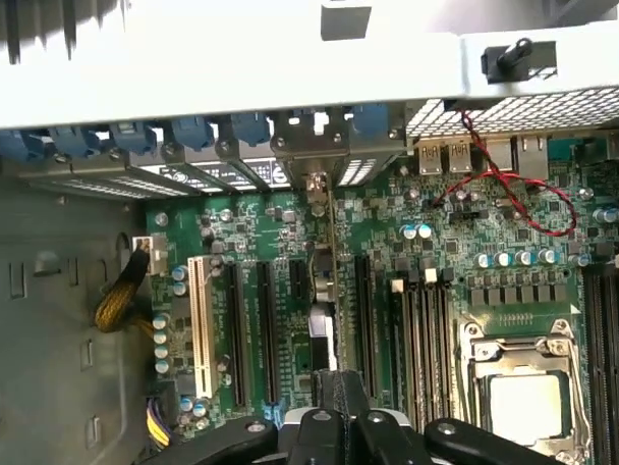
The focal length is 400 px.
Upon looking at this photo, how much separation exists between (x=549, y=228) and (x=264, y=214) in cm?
18.2

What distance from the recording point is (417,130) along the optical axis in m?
0.203

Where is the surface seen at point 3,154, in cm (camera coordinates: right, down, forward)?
(-10.8, -2.7, 13.9)

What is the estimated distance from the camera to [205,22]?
27.4cm

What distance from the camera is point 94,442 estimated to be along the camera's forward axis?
198 mm

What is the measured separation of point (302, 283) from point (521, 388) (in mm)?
150

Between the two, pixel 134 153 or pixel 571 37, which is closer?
pixel 571 37

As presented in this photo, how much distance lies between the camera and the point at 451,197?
0.827ft

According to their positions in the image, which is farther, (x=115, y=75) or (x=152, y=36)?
(x=152, y=36)

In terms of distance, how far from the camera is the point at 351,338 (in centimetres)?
25.5

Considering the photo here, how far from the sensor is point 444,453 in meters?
0.084

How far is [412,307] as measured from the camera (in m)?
0.249

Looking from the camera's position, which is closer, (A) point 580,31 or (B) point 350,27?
(A) point 580,31

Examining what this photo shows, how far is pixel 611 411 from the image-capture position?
250 mm

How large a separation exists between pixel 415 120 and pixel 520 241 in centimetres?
12.3

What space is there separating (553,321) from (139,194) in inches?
10.35

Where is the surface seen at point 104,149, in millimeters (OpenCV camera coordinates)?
(-75, -30, 145)

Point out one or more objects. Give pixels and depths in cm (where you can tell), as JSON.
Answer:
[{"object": "gpu", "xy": [324, 290]}, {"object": "motherboard", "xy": [430, 258], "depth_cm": 25.1}]
